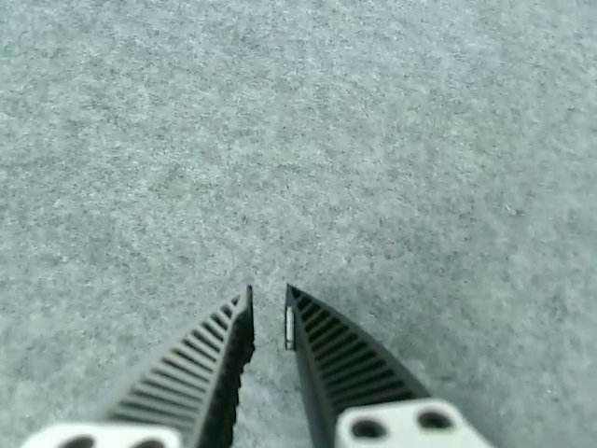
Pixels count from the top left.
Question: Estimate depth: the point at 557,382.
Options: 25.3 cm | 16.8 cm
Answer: 16.8 cm

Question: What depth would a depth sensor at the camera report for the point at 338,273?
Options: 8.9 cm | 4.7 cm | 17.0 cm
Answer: 17.0 cm

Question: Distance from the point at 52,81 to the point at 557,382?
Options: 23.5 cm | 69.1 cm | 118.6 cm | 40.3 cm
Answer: 23.5 cm

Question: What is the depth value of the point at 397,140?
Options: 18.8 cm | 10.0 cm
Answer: 18.8 cm

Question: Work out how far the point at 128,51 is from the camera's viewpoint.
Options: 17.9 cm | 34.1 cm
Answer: 17.9 cm

